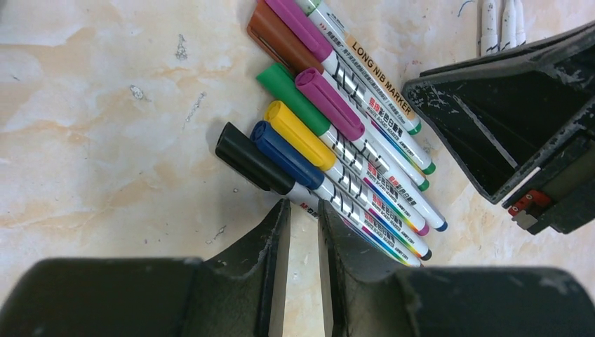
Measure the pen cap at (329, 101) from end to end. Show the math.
Physical size ≈ 4.3 cm
Edge pixels: (301, 73), (361, 134)
Size in pixels = √((361 - 301)² + (134 - 73)²) = 86 px
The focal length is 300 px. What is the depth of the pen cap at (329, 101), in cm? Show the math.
Distance from the camera = focal length · physical size / size in pixels = 300 · 4.3 / 86 = 15.0 cm
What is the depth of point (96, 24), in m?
0.111
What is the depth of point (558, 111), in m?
0.111
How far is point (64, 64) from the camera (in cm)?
10.8
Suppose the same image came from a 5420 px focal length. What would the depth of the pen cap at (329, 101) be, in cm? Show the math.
Distance from the camera = focal length · physical size / size in pixels = 5420 · 4.3 / 86 = 271.0 cm
